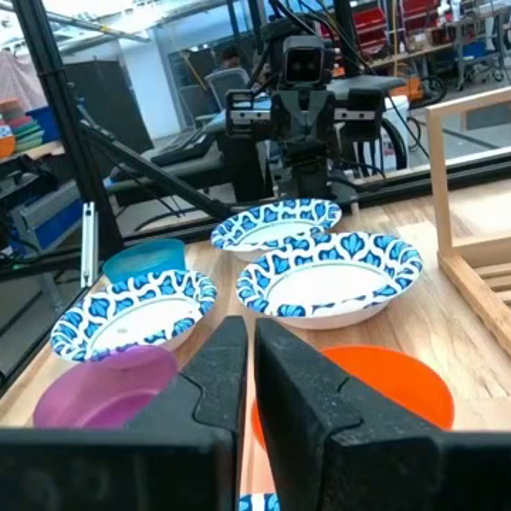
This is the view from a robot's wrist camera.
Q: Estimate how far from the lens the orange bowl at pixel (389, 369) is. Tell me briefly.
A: 32.9 cm, roughly.
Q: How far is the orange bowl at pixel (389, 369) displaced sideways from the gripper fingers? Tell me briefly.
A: Close to 12.0 cm to the right.
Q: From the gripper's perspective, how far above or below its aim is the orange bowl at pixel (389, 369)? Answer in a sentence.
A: Move 13.4 cm down.
